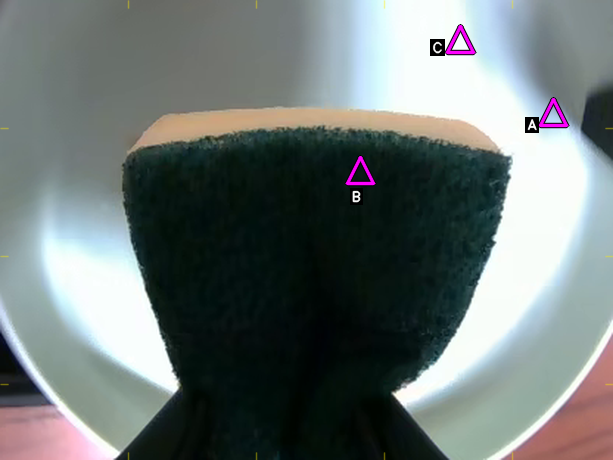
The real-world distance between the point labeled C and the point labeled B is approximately 11.2 centimeters.
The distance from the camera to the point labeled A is 16.8 centimeters.
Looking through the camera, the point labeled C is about 15.7 centimeters away.
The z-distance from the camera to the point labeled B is 6.8 centimeters.
